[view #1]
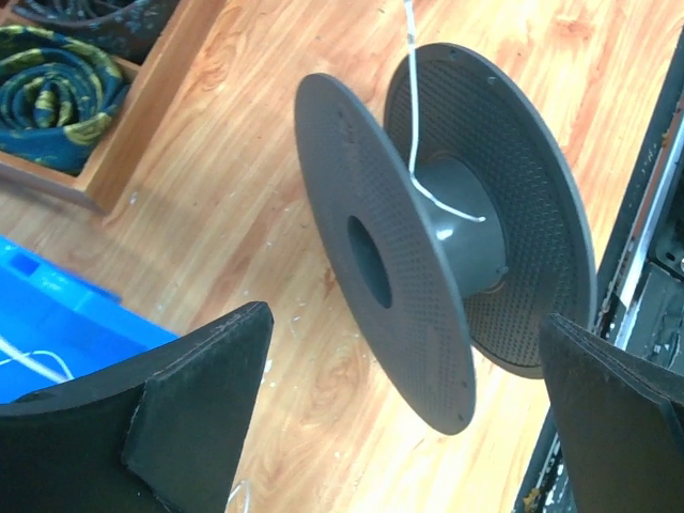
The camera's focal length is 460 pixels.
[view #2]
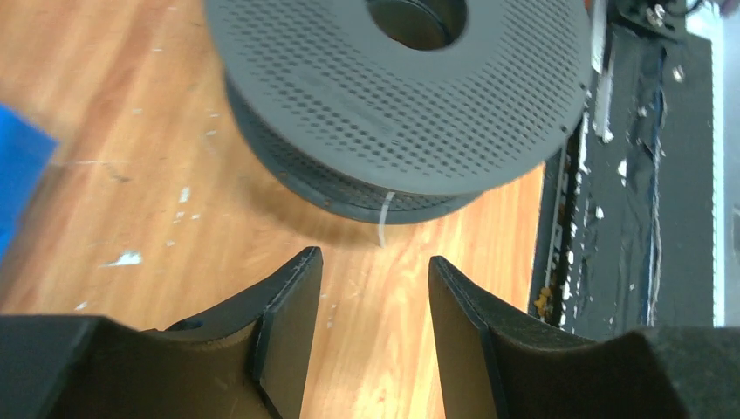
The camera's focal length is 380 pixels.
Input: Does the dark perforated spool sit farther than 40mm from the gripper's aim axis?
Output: nope
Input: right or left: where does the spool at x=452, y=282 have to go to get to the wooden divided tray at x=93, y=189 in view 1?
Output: left
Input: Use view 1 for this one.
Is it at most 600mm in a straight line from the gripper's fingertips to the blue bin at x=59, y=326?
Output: yep
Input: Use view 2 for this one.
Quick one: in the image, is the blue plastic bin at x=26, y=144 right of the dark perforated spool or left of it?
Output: left
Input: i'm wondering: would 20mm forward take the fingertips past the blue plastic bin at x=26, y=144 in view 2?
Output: nope
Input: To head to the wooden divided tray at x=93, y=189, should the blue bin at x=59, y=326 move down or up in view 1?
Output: up
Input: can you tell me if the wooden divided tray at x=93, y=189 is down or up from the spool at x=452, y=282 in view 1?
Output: up
